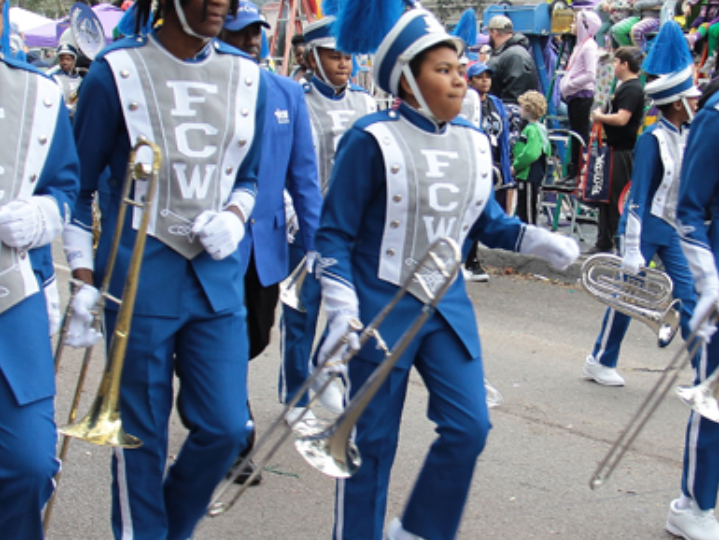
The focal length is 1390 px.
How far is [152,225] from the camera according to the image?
4.05m

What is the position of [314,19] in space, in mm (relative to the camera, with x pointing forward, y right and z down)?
(7480, -238, -1341)

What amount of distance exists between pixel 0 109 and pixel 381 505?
1.71m

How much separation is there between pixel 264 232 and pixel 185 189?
0.59m

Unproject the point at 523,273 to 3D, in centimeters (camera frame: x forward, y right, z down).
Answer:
(1377, 164, 4)

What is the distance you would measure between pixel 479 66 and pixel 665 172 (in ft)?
15.3

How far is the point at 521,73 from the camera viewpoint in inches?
558

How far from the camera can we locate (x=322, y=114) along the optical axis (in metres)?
7.14

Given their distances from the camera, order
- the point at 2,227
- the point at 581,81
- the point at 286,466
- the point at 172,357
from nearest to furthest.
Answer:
1. the point at 2,227
2. the point at 172,357
3. the point at 286,466
4. the point at 581,81

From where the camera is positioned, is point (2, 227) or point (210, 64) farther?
point (210, 64)

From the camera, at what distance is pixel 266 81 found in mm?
4347

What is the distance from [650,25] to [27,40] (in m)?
17.0

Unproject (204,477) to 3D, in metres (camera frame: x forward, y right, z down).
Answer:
(4.13, -0.46, 0.61)

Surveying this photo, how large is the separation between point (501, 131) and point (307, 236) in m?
7.04

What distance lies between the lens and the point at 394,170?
4.23 meters

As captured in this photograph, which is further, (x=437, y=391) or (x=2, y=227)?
(x=437, y=391)

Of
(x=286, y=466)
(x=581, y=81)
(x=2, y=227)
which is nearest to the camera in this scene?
(x=2, y=227)

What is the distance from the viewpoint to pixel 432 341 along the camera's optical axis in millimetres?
4242

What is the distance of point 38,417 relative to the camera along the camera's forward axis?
355 cm

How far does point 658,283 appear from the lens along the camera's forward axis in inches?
279

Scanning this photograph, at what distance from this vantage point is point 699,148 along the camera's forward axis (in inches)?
206

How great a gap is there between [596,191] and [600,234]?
479 mm

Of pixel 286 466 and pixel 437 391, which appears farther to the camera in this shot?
pixel 286 466
